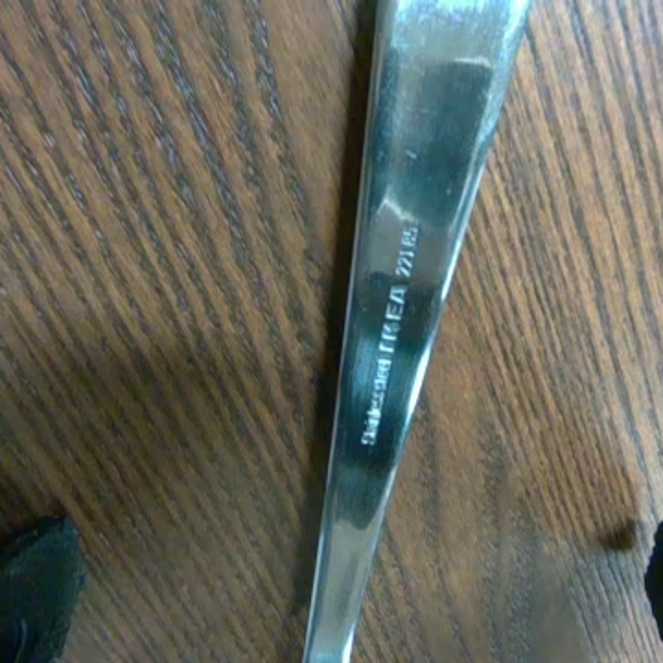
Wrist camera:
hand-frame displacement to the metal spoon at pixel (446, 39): 0.01 metres right, then 0.07 metres up, then 0.01 metres forward
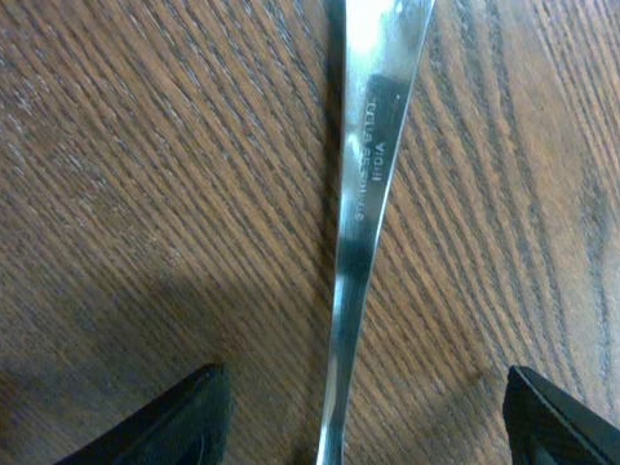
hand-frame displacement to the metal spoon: 0.00 metres right, then 0.07 metres up, then 0.01 metres forward
